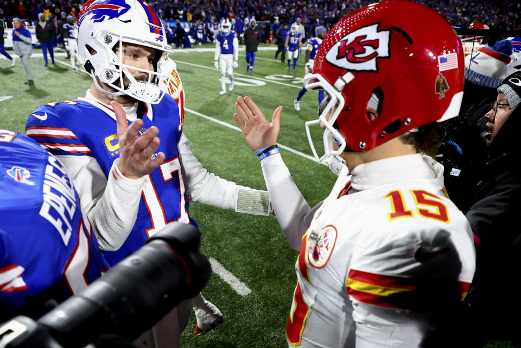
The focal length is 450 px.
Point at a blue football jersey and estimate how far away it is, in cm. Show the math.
Location: (103, 147)
Edge pixels: (50, 103), (193, 222)
Size in the image = sqrt((193 - 50)^2 + (222 - 103)^2) = 186 px
Real size: about 70.6 cm
Distance = focal length * real size / size in the image = 450 * 70.6 / 186 = 170.8 cm
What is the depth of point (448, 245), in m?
1.165
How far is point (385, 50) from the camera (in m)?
1.313
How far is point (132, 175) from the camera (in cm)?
147.5
